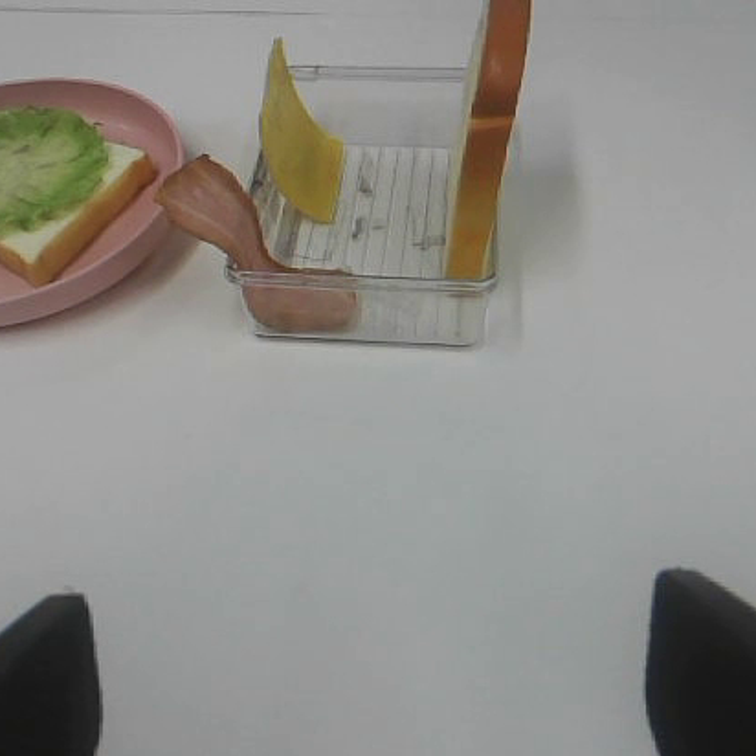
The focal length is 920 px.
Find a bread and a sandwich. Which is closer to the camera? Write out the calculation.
Bread: at (501, 37), depth ≈ 40.1 cm
Sandwich: at (17, 188), depth ≈ 52.2 cm
Depths: 40.1 < 52.2
Closer: bread
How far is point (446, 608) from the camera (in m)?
0.38
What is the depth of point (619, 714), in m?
0.35
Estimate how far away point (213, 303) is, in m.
0.50
